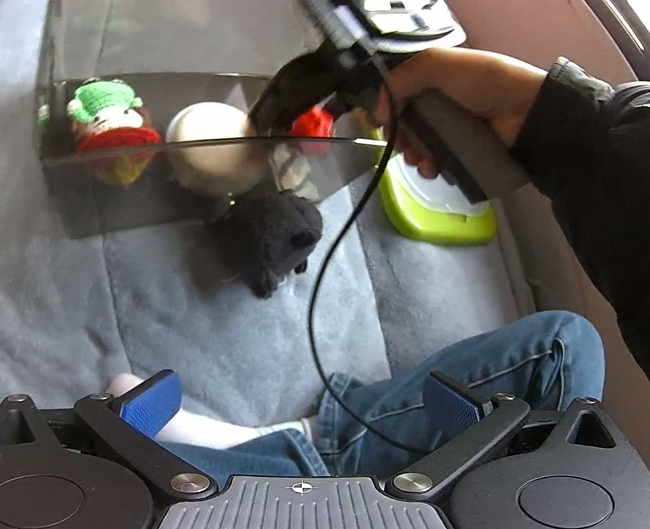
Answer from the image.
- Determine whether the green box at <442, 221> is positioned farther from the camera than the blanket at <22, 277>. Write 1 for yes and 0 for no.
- 1
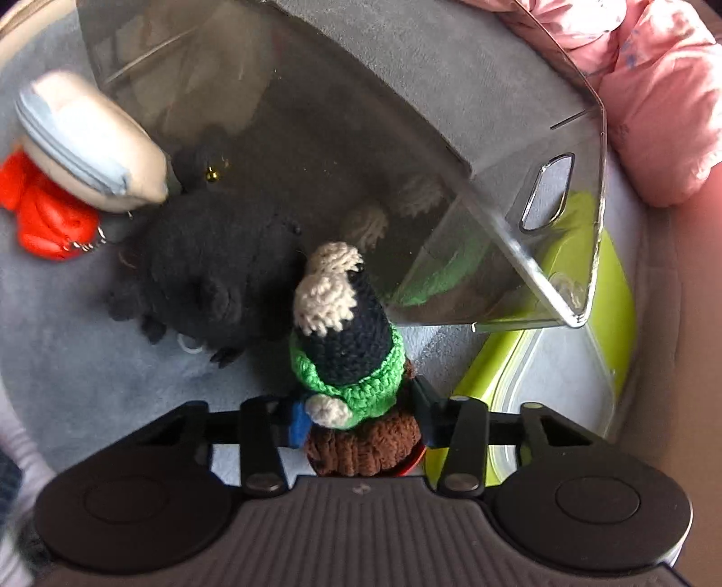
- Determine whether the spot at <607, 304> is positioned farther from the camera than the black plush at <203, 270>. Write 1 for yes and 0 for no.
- 1
